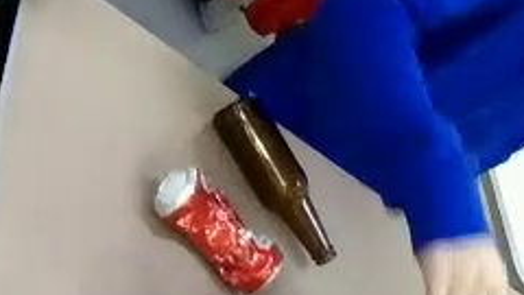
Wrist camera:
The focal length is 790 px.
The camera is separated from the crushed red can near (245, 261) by 0.683 m.
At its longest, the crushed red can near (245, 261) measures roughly 0.127 m.
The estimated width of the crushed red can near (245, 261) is 0.048 m.
